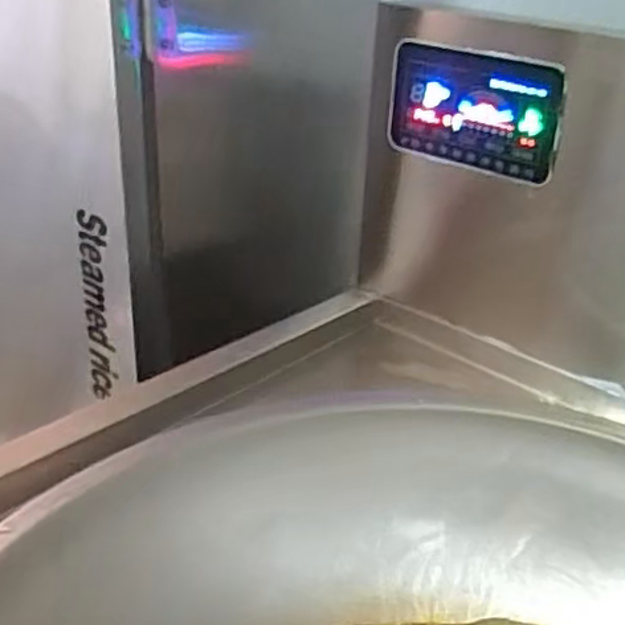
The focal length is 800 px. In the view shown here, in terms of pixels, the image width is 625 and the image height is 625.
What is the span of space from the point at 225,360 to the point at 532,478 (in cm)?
38.2

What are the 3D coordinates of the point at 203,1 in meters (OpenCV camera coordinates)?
(-0.161, -0.460, 1.193)

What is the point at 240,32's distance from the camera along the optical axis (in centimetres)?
122.7

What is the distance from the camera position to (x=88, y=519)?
0.729 meters

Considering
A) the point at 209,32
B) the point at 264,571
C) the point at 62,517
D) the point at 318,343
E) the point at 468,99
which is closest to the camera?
the point at 62,517

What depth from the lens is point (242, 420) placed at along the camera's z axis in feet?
2.779

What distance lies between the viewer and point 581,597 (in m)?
0.802

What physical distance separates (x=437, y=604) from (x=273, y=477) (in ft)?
0.707

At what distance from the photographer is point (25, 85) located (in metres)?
1.612

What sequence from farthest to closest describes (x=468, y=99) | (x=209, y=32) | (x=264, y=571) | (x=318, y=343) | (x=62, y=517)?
(x=209, y=32), (x=318, y=343), (x=468, y=99), (x=264, y=571), (x=62, y=517)

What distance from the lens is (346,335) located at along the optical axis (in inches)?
42.77

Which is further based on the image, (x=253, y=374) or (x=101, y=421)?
(x=253, y=374)

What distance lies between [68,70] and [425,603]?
118.1cm

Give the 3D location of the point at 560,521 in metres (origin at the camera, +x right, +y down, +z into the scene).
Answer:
(0.256, 0.215, 0.823)

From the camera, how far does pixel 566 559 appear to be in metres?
0.815

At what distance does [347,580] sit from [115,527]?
0.247 m

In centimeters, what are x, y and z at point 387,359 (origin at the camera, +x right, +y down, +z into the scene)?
(9.9, 6.2, 106.2)

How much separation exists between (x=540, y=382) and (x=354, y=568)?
1.116ft

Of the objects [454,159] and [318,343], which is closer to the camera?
[454,159]

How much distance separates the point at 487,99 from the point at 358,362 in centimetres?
37.0

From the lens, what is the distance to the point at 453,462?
2.803ft

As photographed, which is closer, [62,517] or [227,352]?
[62,517]

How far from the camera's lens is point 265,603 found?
0.813 metres
